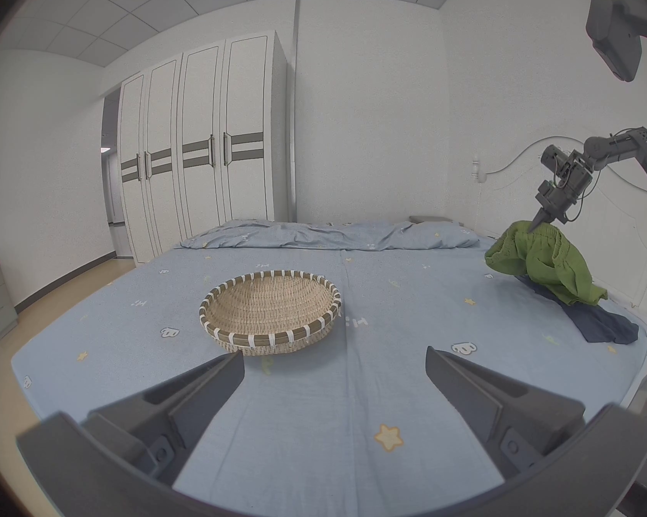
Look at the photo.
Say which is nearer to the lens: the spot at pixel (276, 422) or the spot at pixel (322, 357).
spot at pixel (276, 422)
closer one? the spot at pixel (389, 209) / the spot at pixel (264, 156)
spot at pixel (264, 156)
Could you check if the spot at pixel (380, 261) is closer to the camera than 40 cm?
No.
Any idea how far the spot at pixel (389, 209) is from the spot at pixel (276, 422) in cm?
193
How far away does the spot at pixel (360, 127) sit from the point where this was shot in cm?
162
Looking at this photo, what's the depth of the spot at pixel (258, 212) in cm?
142
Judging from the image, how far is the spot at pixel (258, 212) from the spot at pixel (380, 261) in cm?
102
